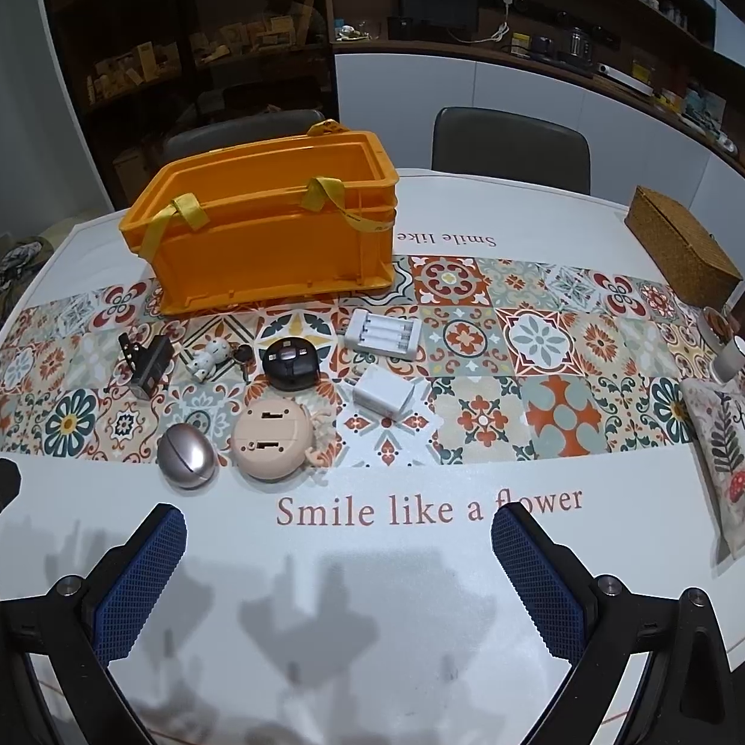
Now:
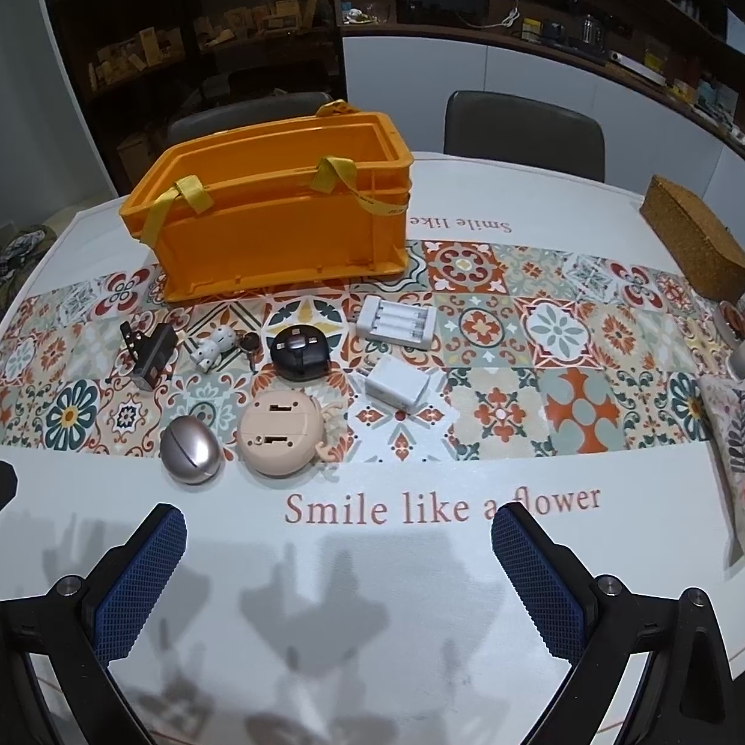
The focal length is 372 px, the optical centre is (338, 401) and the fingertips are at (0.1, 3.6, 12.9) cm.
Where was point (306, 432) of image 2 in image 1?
[296, 438]
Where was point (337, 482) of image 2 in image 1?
[326, 485]
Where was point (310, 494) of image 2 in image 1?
[301, 497]
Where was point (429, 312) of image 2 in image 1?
[414, 324]
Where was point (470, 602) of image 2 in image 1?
[457, 600]
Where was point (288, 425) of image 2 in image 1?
[279, 431]
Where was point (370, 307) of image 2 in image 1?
[358, 320]
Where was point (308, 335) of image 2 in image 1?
[298, 347]
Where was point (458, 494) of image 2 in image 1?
[443, 497]
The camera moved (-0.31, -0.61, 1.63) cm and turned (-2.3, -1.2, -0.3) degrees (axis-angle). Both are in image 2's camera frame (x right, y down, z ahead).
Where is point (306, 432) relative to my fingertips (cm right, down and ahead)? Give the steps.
Same point in image 1: (296, 438)
Lens distortion: small
With the camera's turn undone = (296, 438) rotated by (2.3, 1.2, 0.3) degrees = (304, 423)
Parallax in y = 423 - 432 = -9 px, too small to triangulate
Estimated depth ≈ 27.9 cm
Right of the camera = (x - centre x) * depth / focal length = (306 - 338) * 27.9 / 372 = -2.4 cm
Down from the camera = (y - centre y) * depth / focal length = (432 - 401) * 27.9 / 372 = 2.3 cm
Offset = (right, down, depth) - fingertips = (-2.4, 2.3, 27.9) - (0.1, 3.6, 12.9) = (-2.5, -1.3, 15.0) cm
Is that point where the fingertips would close? no
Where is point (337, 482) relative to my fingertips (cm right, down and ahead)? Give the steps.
Same point in image 1: (326, 485)
Lens distortion: too large to triangulate
Estimated depth ≈ 29.5 cm
Right of the camera = (x - centre x) * depth / focal length = (337 - 338) * 29.5 / 372 = -0.1 cm
Down from the camera = (y - centre y) * depth / focal length = (482 - 401) * 29.5 / 372 = 6.4 cm
Offset = (right, down, depth) - fingertips = (-0.1, 6.4, 29.5) - (0.1, 3.6, 12.9) = (-0.2, 2.8, 16.6) cm
Is that point where the fingertips would close? no
